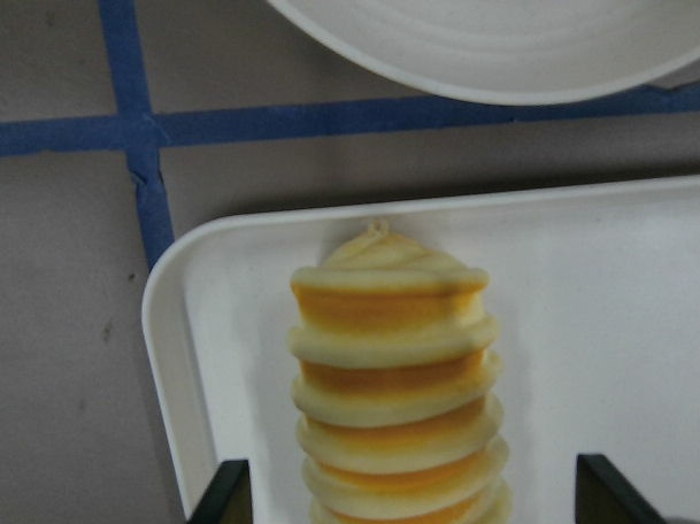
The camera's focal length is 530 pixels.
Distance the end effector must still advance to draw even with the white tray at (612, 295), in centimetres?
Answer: 3.0 centimetres
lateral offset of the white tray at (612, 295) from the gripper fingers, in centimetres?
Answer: right: 7.2 centimetres
